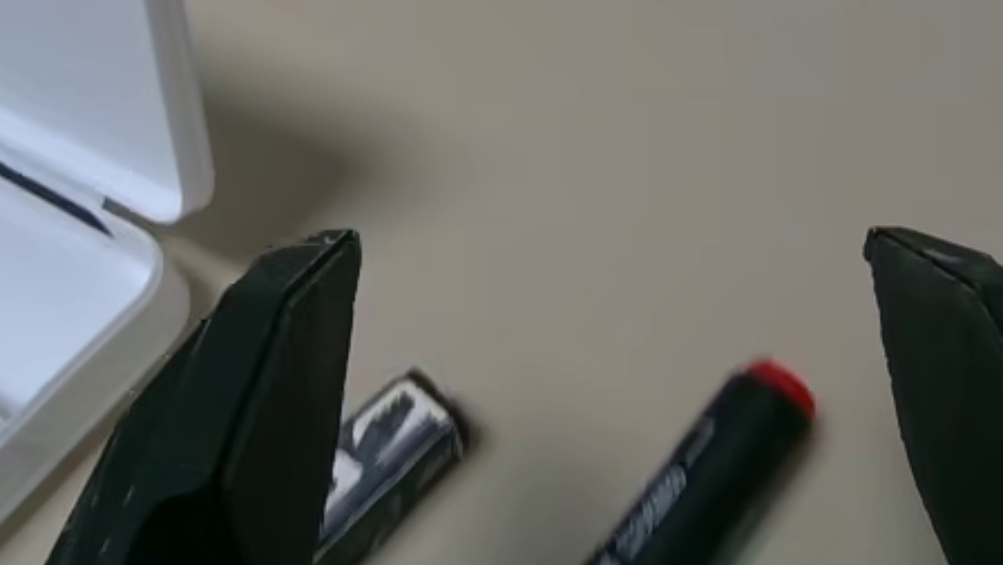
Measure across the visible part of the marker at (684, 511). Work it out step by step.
Real span ~ 1.6 cm
Endpoints: (649, 484), (723, 541)
Span in pixels = sqrt((723 - 649)**2 + (541 - 484)**2) = 93 px
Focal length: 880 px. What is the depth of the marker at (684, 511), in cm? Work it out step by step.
Distance = focal length * real span / span in pixels = 880 * 1.6 / 93 = 15.1 cm
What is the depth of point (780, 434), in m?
0.166
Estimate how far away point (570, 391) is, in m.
0.183
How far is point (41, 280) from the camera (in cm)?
20.4
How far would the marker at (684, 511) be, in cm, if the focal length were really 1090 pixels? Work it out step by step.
Distance = focal length * real span / span in pixels = 1090 * 1.6 / 93 = 18.8 cm
